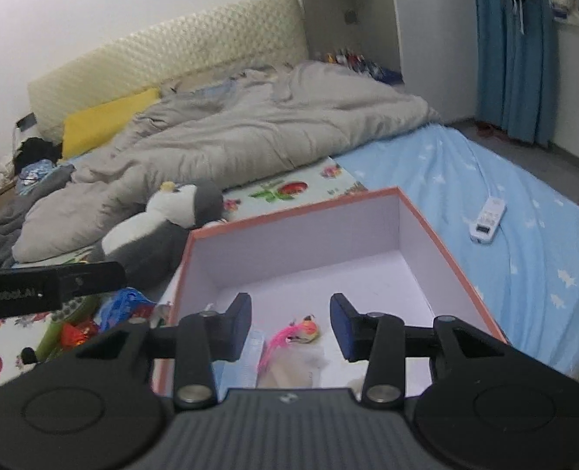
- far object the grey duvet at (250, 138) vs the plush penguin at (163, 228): the grey duvet
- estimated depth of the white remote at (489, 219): 0.49 m
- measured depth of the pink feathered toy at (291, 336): 0.38 m
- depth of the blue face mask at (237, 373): 0.36 m
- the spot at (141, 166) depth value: 0.70 m
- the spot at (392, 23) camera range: 1.53 m
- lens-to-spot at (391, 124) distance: 0.83 m
